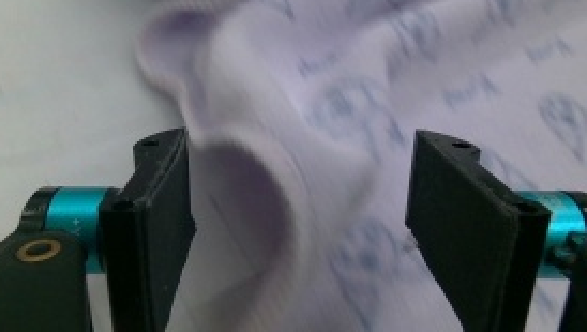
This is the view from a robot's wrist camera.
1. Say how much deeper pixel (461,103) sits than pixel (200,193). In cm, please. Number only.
5.0
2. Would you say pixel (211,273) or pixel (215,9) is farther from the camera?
pixel (215,9)
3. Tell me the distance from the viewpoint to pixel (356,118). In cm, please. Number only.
14.1
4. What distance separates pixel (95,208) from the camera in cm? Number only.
7.5
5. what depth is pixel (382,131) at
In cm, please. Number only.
14.9
